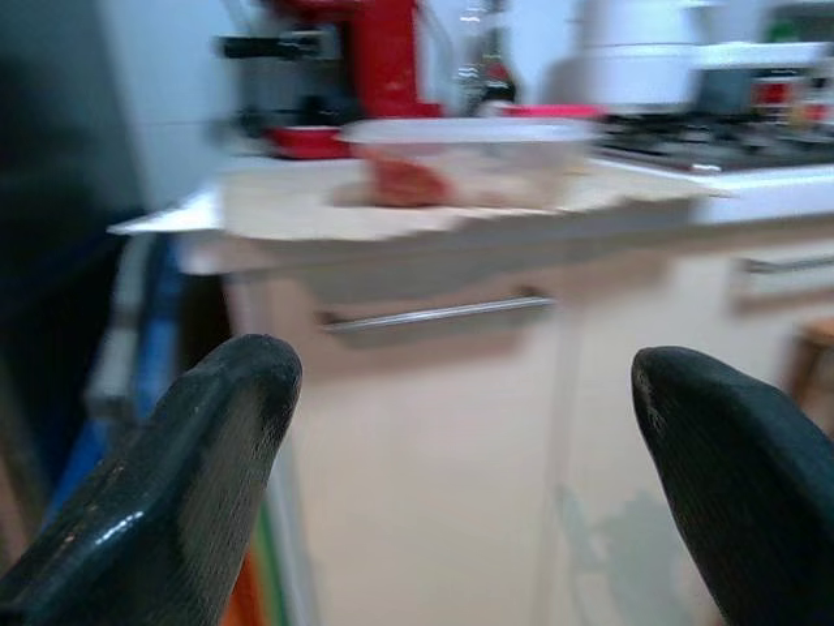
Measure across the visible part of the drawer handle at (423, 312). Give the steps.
Real size ~ 21.6 cm
Edge pixels: (320, 325), (552, 297)
Size in pixels = sqrt((552 - 320)**2 + (325 - 297)**2) = 234 px
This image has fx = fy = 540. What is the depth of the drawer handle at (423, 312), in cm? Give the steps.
Distance from the camera = focal length * real size / size in pixels = 540 * 21.6 / 234 = 49.8 cm
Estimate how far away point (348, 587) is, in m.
0.593
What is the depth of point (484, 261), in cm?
46.9
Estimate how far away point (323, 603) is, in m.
0.593
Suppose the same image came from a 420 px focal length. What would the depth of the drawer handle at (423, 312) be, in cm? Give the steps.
Distance from the camera = focal length * real size / size in pixels = 420 * 21.6 / 234 = 38.8 cm
